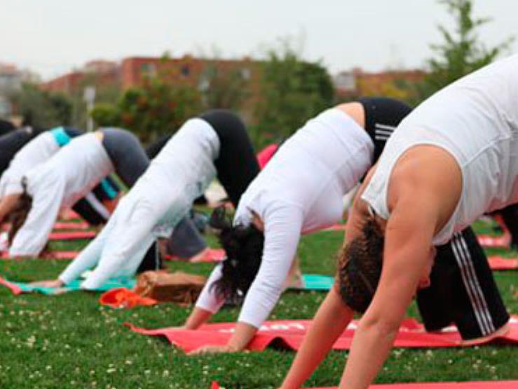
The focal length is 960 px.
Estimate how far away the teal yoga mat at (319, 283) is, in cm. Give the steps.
Endpoints: (302, 282), (333, 284)
Actual span ≈ 30.9 cm
Span in pixels = √((333 − 302)² + (284 − 282)²) = 31 px
Distance = focal length × actual span ÷ span in pixels = 960 × 30.9 ÷ 31 = 956.9 cm
